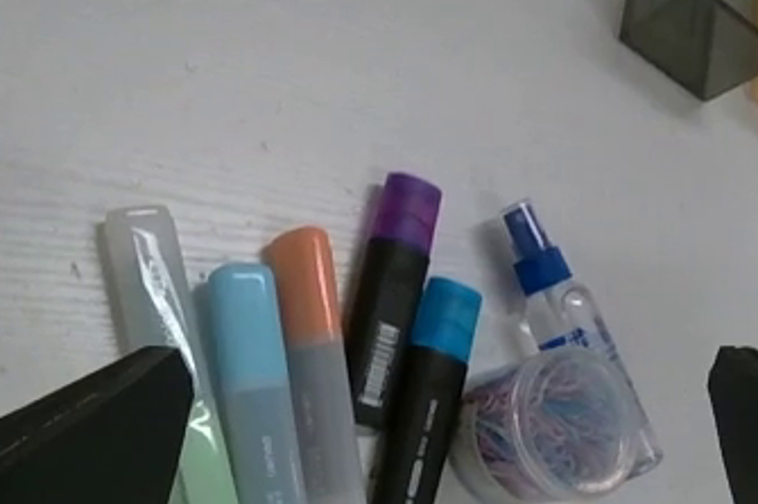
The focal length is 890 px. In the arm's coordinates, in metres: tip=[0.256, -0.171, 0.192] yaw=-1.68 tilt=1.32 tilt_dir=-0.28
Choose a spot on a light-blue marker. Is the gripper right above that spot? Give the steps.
Light-blue marker: at (261, 437)
Spot straight below the gripper: (150, 493)
Gap right in the picture ≈ 0.032 m
Gap up in the picture ≈ 0.020 m
Picture right, in the arm's axes = (cos(yaw), sin(yaw)) = (cos(-1.68), sin(-1.68)) = (-0.109, -0.994)
Picture up, in the arm's axes = (-sin(yaw), cos(yaw)) = (0.994, -0.109)
Move = gap right × picture right + gap up × picture up = 0.032 × (-0.109, -0.994) + 0.020 × (0.994, -0.109) = (0.016, -0.034) m
New position = tip + move = (0.256, -0.171) + (0.016, -0.034) = (0.272, -0.205) m
Distance to move = √(0.016² + (-0.034)²) = 0.038 m
Lined up (within 0.02 m)? 0.038 ≥ 0.02, so no
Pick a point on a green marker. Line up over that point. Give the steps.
Green marker: at (200, 480)
Spot straight below the gripper: (150, 493)
Gap right in the picture ≈ 0.013 m
Gap up in the picture ≈ 0.003 m
Picture right, in the arm's axes = (cos(yaw), sin(yaw)) = (cos(-1.68), sin(-1.68)) = (-0.109, -0.994)
Picture up, in the arm's axes = (-sin(yaw), cos(yaw)) = (0.994, -0.109)
Move = gap right × picture right + gap up × picture up = 0.013 × (-0.109, -0.994) + 0.003 × (0.994, -0.109) = (0.002, -0.013) m
New position = tip + move = (0.256, -0.171) + (0.002, -0.013) = (0.258, -0.184) m
Distance to move = √(0.002² + (-0.013)²) = 0.013 m
Lined up already (within 0.02 m)? 0.013 < 0.02, so yes
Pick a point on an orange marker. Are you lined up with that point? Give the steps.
Orange marker: at (311, 369)
Spot straight below the gripper: (150, 493)
Gap right in the picture ≈ 0.047 m
Gap up in the picture ≈ 0.045 m
Picture right, in the arm's axes = (cos(yaw), sin(yaw)) = (cos(-1.68), sin(-1.68)) = (-0.109, -0.994)
Picture up, in the arm's axes = (-sin(yaw), cos(yaw)) = (0.994, -0.109)
Move = gap right × picture right + gap up × picture up = 0.047 × (-0.109, -0.994) + 0.045 × (0.994, -0.109) = (0.040, -0.052) m
New position = tip + move = (0.256, -0.171) + (0.040, -0.052) = (0.296, -0.223) m
Distance to move = √(0.040² + (-0.052)²) = 0.066 m
Lined up (within 0.02 m)? 0.066 ≥ 0.02, so no
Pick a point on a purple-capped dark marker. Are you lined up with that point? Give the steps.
Purple-capped dark marker: at (390, 290)
Spot straight below the gripper: (150, 493)
Gap right in the picture ≈ 0.079 m
Gap up in the picture ≈ 0.083 m
Picture right, in the arm's axes = (cos(yaw), sin(yaw)) = (cos(-1.68), sin(-1.68)) = (-0.109, -0.994)
Picture up, in the arm's axes = (-sin(yaw), cos(yaw)) = (0.994, -0.109)
Move = gap right × picture right + gap up × picture up = 0.079 × (-0.109, -0.994) + 0.083 × (0.994, -0.109) = (0.074, -0.088) m
New position = tip + move = (0.256, -0.171) + (0.074, -0.088) = (0.330, -0.259) m
Distance to move = √(0.074² + (-0.088)²) = 0.115 m
Lined up (within 0.02 m)? 0.115 ≥ 0.02, so no
